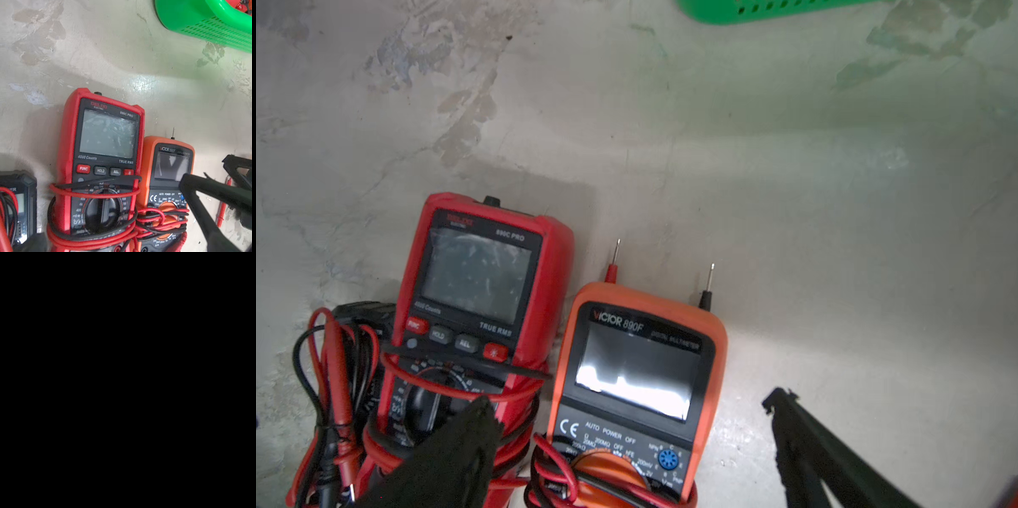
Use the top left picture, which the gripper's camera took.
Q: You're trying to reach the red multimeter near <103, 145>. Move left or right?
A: Left.
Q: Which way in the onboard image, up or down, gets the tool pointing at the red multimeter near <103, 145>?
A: Up.
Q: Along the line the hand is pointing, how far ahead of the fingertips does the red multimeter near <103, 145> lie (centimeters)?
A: 8.0 cm.
